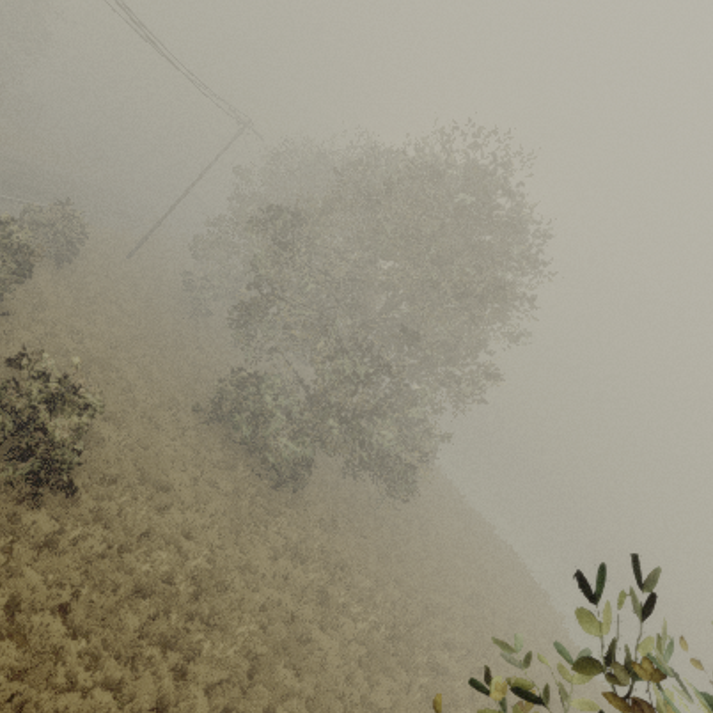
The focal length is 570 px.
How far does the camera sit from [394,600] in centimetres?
1910

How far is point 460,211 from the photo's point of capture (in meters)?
20.3

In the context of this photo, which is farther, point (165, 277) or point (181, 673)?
point (165, 277)

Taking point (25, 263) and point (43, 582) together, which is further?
point (25, 263)

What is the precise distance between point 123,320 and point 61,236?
5.07 metres

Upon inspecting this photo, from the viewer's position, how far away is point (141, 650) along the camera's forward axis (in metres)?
10.4

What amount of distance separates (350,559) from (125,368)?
10.7 m

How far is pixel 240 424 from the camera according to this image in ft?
69.6

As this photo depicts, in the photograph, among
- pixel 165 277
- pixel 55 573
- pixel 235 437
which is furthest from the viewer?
pixel 165 277

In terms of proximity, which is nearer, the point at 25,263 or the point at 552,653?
the point at 25,263

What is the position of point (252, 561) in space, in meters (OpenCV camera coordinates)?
(-2.98, 5.75, 16.01)

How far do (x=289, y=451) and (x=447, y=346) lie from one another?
839cm

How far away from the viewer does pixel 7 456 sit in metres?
11.9

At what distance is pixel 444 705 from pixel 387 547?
8200 millimetres

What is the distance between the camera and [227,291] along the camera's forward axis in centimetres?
3474

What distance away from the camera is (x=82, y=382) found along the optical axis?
40.4 ft

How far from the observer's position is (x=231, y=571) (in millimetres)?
14865

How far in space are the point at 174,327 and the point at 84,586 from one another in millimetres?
20136

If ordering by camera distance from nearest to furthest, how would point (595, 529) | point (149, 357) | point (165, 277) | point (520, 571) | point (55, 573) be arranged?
point (55, 573) < point (149, 357) < point (520, 571) < point (165, 277) < point (595, 529)
